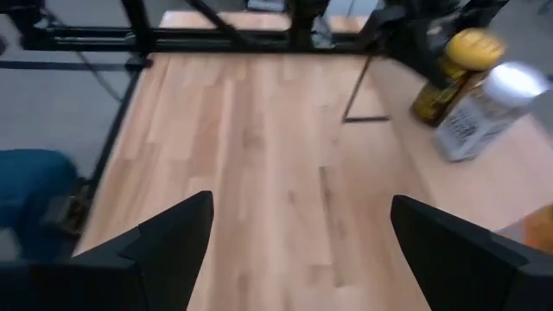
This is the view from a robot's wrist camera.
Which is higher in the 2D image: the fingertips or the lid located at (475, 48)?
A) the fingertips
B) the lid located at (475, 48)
B)
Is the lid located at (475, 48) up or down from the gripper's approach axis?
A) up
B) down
A)
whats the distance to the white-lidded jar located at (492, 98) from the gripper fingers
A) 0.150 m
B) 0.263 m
B)
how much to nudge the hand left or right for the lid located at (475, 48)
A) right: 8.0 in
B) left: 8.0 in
A)
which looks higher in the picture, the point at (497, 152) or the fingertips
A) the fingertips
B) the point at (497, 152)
B)
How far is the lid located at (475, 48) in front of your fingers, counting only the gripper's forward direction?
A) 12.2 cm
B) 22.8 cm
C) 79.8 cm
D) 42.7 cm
B)
